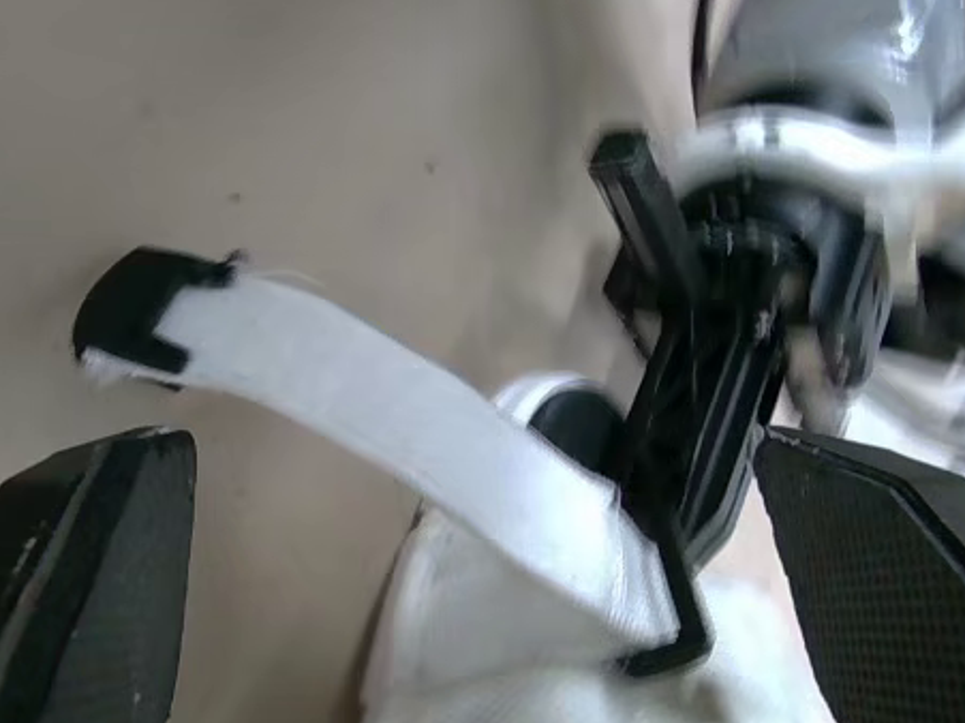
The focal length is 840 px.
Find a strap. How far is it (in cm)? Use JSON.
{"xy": [394, 420], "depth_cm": 11.1}
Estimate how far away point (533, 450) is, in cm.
11.8
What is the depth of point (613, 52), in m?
0.286
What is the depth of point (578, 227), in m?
0.257
